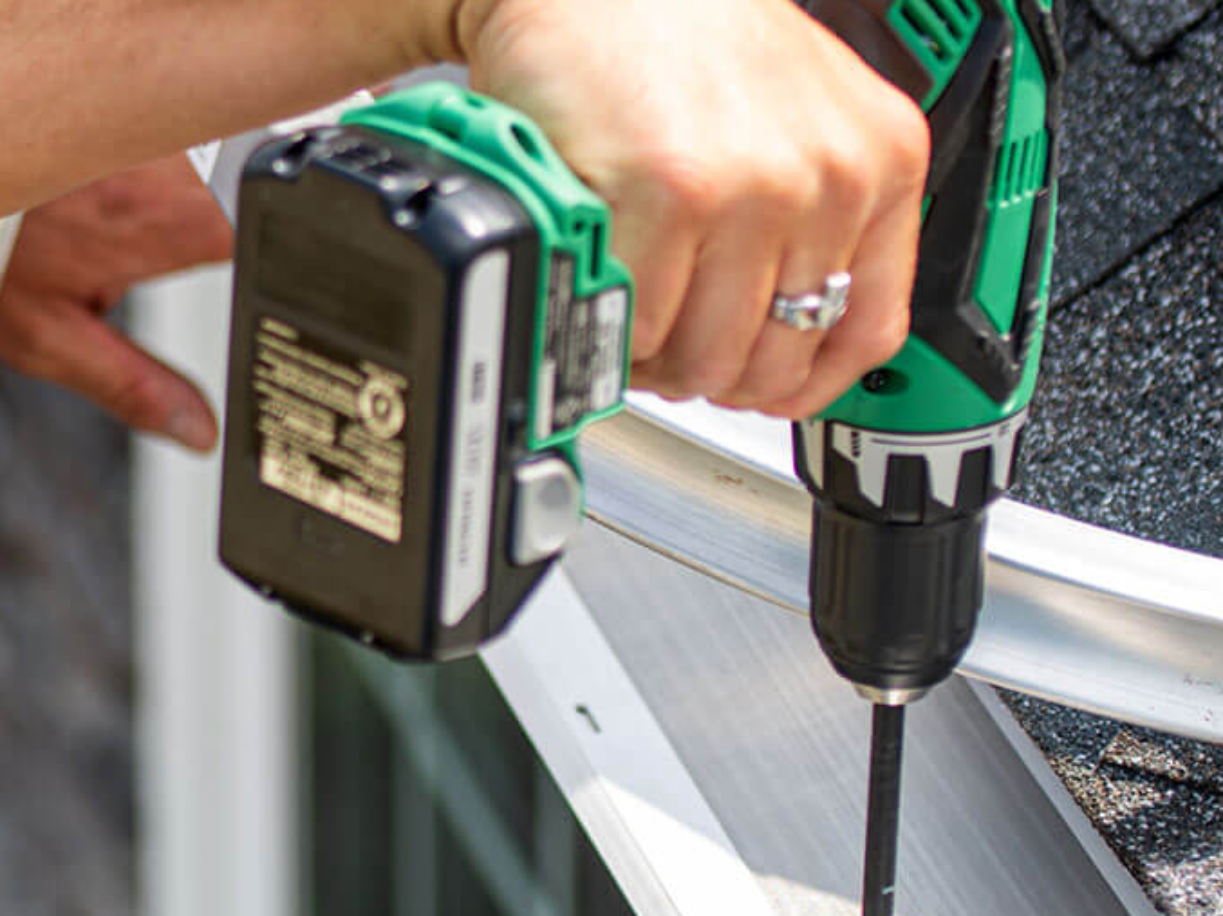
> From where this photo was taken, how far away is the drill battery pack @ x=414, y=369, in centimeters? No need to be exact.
It's about 72 centimeters away.
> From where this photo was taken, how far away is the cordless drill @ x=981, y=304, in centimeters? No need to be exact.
It's about 81 centimeters away.
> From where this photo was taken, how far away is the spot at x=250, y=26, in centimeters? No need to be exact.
It's about 78 centimeters away.
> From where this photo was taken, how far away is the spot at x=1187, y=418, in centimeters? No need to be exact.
It's about 99 centimeters away.
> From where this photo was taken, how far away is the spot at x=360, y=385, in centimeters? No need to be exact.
It's about 74 centimeters away.
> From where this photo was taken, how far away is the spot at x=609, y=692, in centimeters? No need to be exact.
It's about 99 centimeters away.
